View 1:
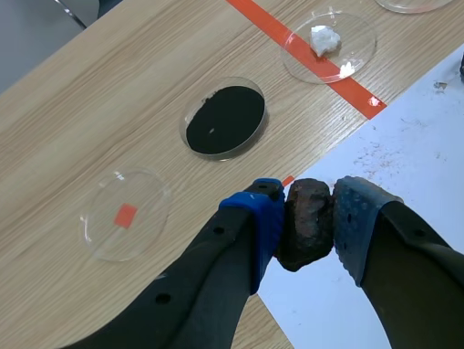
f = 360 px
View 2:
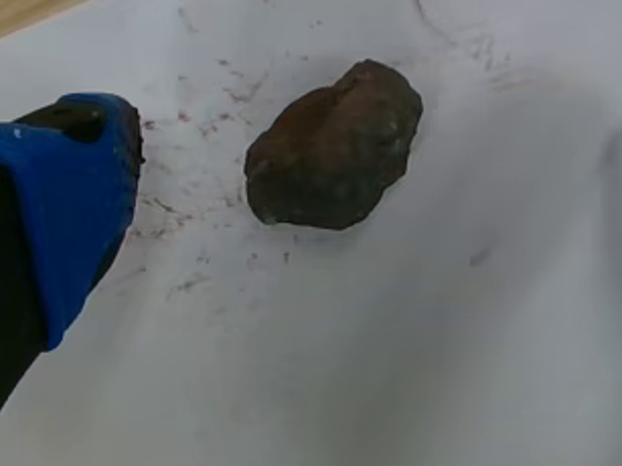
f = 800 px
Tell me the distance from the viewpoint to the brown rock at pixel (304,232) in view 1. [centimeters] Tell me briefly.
It's roughly 14.3 centimetres from the lens.
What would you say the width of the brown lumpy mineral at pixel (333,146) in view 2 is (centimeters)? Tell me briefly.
1.9 centimetres wide.
